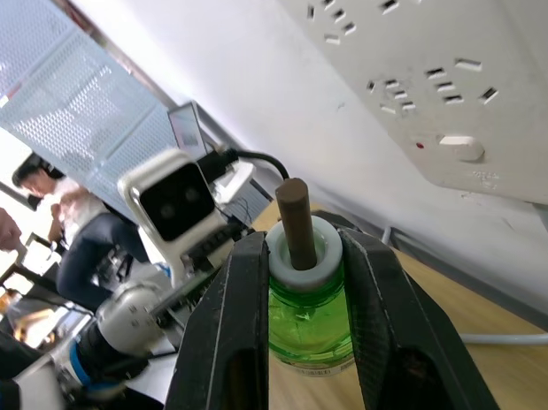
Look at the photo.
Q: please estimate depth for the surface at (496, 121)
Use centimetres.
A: roughly 12.8 centimetres
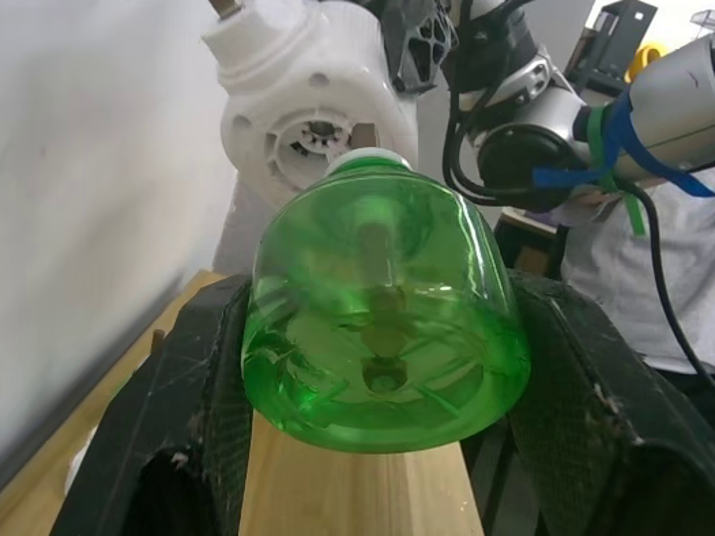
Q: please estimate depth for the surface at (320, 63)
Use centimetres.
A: roughly 13.7 centimetres
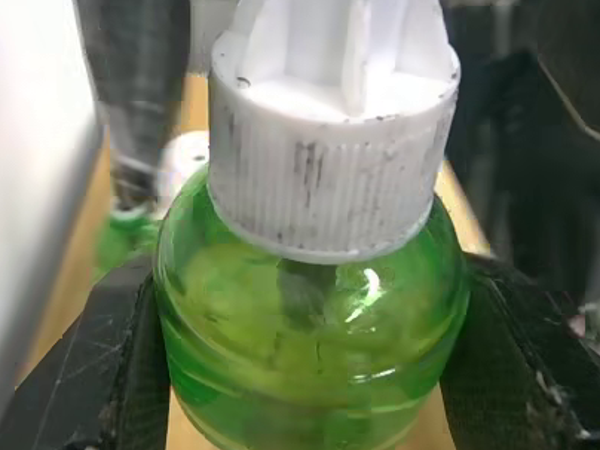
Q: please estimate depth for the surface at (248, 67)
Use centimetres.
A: roughly 5.8 centimetres
